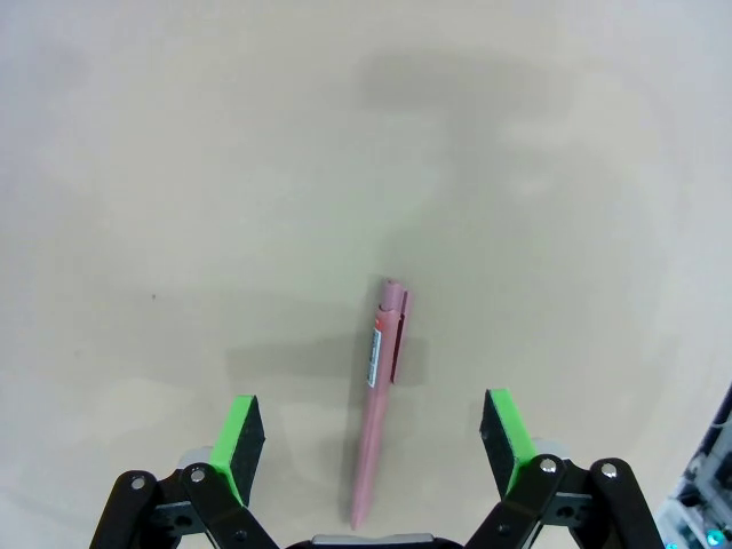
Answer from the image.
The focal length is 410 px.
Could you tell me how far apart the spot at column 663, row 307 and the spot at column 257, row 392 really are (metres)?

0.199 m

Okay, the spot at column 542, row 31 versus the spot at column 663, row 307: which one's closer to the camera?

the spot at column 542, row 31

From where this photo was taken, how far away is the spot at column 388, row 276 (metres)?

0.160 m

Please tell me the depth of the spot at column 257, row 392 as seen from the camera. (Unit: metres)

0.175 m

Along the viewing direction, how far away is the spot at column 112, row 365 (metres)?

0.170 m

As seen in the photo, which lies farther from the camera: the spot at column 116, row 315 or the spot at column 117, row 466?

the spot at column 117, row 466

